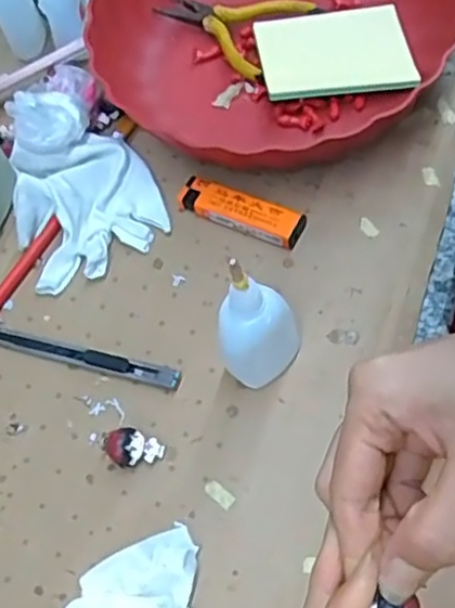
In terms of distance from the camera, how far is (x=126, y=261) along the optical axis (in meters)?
0.46

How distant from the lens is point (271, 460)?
15.25 inches

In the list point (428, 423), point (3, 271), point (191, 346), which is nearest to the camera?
point (428, 423)

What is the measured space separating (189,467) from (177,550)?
0.152 feet

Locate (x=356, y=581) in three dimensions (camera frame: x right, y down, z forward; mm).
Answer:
(43, 92, 234)

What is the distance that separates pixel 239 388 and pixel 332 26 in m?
0.28

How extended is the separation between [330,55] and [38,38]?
0.22 m

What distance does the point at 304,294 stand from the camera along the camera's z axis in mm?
433

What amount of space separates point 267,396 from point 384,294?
0.303 feet

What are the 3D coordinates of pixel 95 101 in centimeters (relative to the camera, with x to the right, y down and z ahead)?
(-9.0, -13.9, 51.7)

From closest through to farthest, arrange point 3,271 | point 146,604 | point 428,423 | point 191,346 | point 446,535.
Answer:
point 446,535 < point 428,423 < point 146,604 < point 191,346 < point 3,271

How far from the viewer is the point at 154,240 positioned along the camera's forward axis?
1.531ft

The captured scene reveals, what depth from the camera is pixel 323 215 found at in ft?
1.50

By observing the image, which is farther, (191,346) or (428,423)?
(191,346)

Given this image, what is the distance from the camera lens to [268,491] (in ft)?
1.24

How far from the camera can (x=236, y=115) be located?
509 millimetres

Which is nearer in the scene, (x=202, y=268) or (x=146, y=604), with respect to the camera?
(x=146, y=604)

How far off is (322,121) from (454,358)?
28.9 centimetres

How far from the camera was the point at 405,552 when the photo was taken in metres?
0.22

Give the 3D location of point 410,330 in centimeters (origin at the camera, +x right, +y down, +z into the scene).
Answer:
(10.6, 1.5, 41.4)

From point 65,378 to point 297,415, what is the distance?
0.14m

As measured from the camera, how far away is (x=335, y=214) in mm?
457

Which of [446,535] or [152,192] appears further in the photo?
[152,192]
